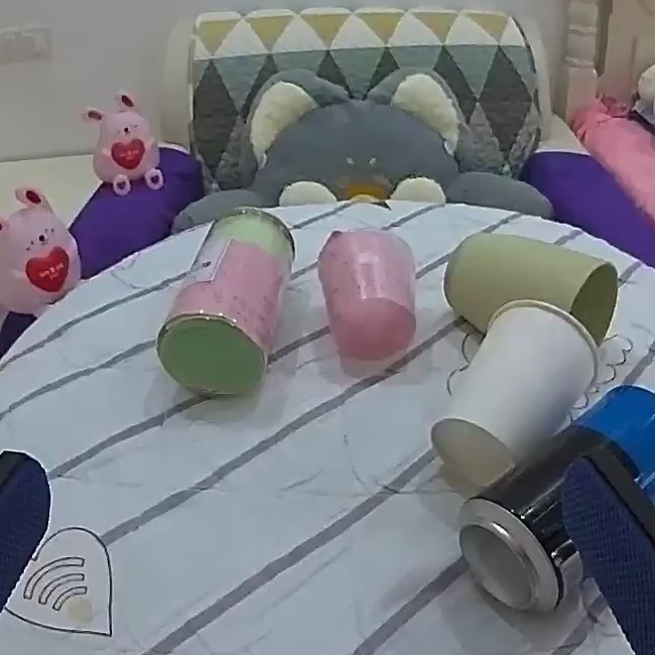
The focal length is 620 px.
A point further along the ray from the white paper cup at (530, 371) past the pink cup at (368, 266) lies on which side of the pink cup at (368, 266), left or right?
(A) left
(B) right
(A)

In the camera image, which way should you not move to go from the pink cup at (368, 266) toward the white paper cup at (530, 371), right or left?
(A) left
(B) right
(A)

